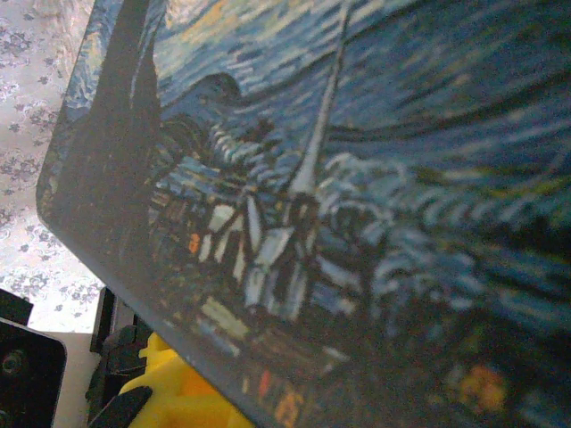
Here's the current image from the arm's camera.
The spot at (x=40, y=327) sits 56.1 cm from the camera.
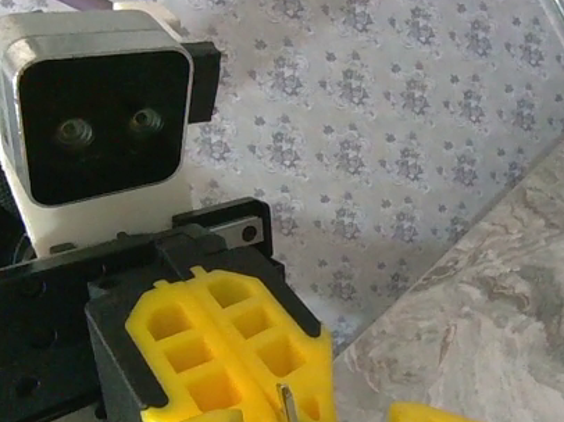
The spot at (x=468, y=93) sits 69.8 cm from the camera.
